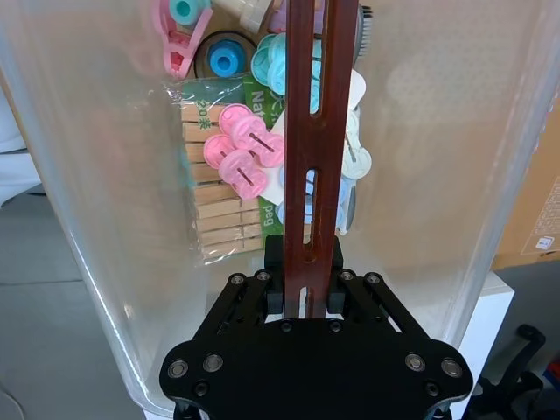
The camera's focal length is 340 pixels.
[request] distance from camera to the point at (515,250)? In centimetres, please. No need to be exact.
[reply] about 46 cm
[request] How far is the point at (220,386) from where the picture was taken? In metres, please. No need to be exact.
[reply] about 0.10 m
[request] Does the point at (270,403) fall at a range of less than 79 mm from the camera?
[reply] no
